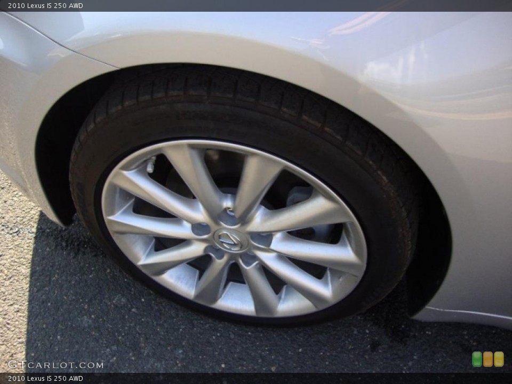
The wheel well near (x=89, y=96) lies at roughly 136cm from the camera.
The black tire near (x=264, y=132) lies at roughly 121cm from the camera.
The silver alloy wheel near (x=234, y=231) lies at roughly 137cm from the camera.
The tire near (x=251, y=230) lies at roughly 136cm from the camera.
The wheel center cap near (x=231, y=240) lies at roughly 140cm from the camera.
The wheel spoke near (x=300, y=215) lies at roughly 132cm from the camera.
